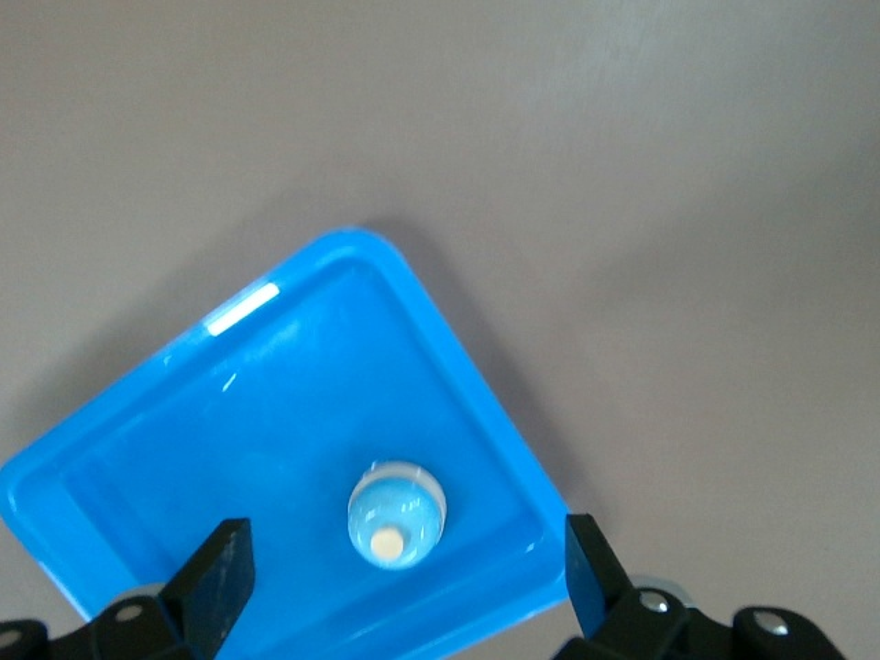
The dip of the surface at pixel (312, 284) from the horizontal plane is 72°.
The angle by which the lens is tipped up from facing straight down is 13°.
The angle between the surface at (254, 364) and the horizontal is 1°.
